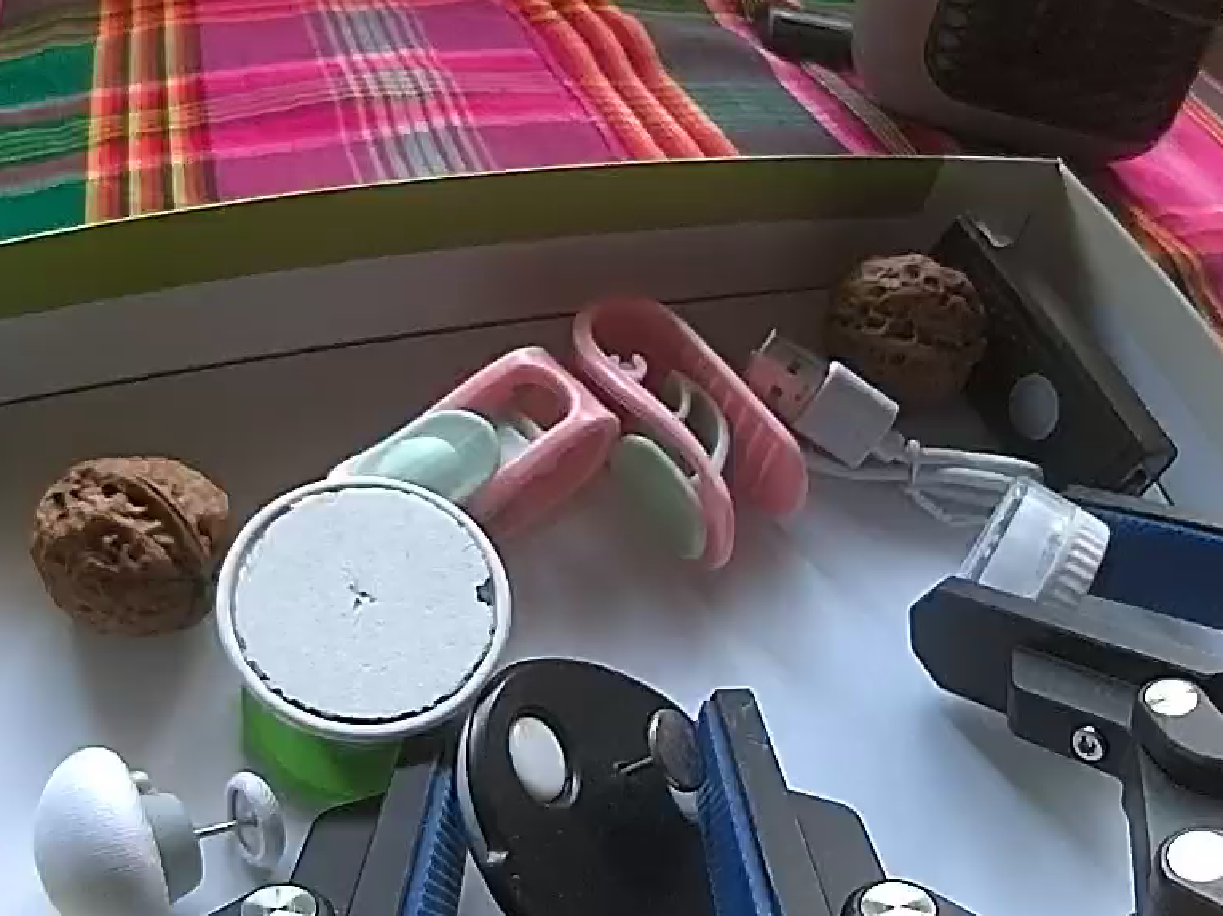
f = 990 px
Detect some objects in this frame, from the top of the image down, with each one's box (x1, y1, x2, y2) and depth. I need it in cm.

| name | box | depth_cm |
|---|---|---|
| pink plastic clip | [573, 297, 808, 568] | 17.0 |
| pink plastic clip | [434, 346, 621, 536] | 14.5 |
| white round lid container | [216, 477, 511, 740] | 10.9 |

